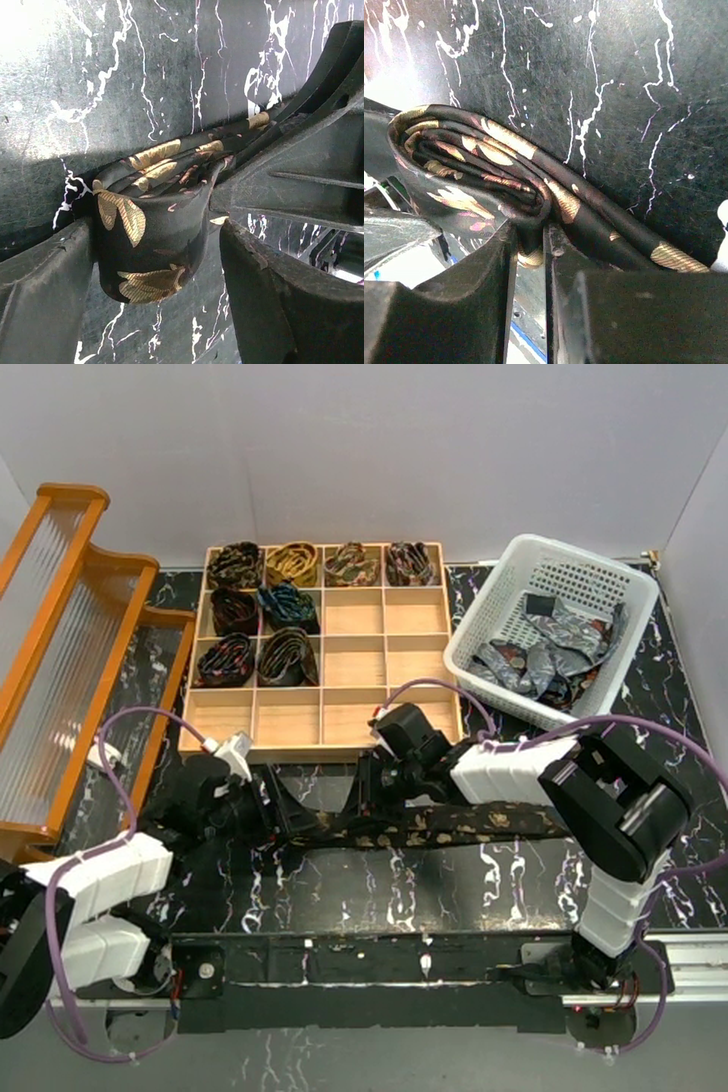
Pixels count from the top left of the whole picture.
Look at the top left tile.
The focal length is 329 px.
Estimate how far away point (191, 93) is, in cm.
18.2
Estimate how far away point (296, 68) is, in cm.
27.1
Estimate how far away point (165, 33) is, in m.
0.159
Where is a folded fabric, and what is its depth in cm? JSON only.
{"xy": [148, 227], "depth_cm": 12.3}
